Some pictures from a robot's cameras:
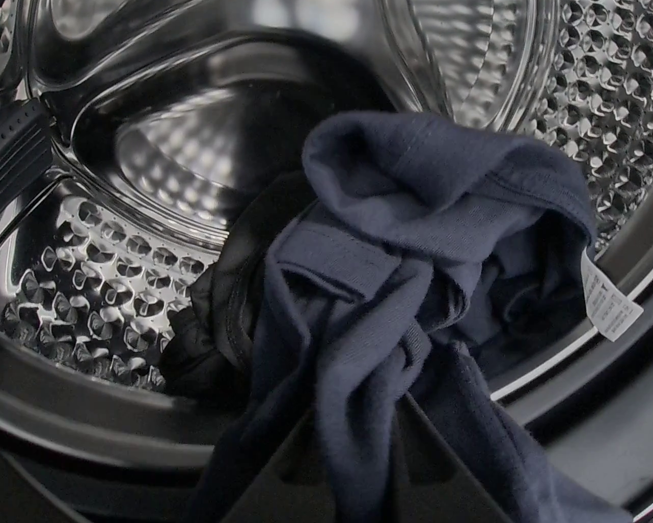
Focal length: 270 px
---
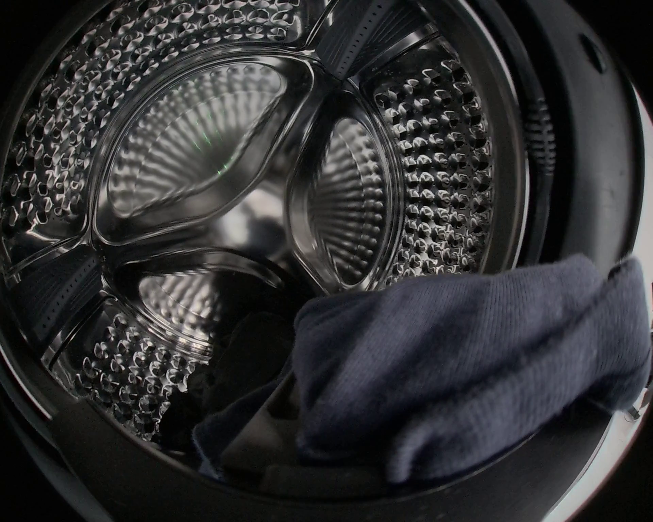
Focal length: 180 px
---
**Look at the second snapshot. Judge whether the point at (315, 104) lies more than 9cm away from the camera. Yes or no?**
yes

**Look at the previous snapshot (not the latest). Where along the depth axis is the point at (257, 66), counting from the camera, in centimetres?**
16.3cm

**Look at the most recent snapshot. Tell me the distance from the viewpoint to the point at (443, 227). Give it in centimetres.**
23.5cm

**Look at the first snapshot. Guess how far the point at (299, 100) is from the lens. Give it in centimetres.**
19.2cm

